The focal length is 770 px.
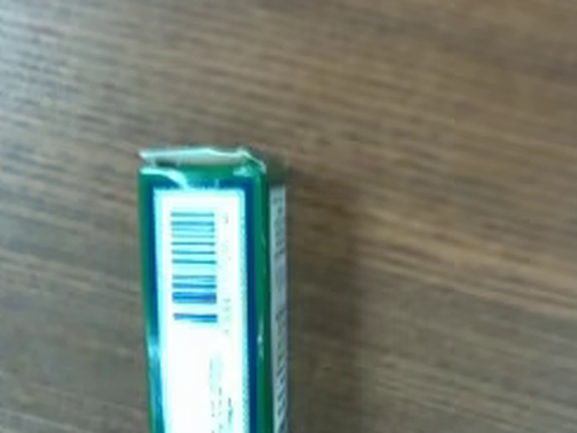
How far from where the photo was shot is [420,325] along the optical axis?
17.8 centimetres

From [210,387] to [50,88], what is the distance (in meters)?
0.083

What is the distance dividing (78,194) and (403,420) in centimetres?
9.4

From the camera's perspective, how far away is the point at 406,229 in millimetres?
177

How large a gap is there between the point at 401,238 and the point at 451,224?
0.039ft

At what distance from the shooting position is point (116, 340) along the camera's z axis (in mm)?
184

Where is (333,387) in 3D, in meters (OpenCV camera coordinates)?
(0.011, 0.041, 0.181)

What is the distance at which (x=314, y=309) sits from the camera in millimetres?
180

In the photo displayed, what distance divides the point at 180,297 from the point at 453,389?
7.3 cm

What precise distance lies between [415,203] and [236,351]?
0.058 metres

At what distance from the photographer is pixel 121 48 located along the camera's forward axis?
0.180 metres

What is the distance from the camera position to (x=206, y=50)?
0.584 ft

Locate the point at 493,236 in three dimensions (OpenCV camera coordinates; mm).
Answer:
(47, 5, 176)

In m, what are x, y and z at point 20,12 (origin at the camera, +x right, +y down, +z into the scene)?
(-0.062, -0.047, 0.181)

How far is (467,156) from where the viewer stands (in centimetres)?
17.5

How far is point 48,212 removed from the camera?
18.4 centimetres

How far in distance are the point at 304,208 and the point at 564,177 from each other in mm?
59

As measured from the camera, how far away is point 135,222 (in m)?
0.182
